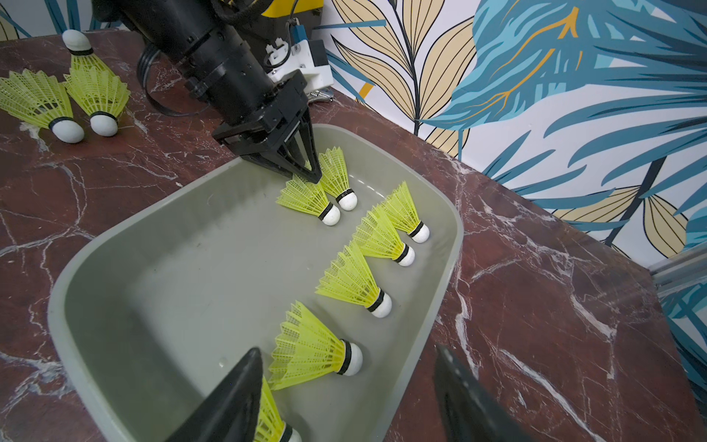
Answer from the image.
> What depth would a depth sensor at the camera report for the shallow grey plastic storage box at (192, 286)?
9.8 in.
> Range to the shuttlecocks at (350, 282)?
9.9 in.
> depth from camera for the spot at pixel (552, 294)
14.4 in.
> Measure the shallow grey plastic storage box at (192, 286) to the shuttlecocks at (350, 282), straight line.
6.2 in.
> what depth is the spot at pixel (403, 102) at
21.8 in.
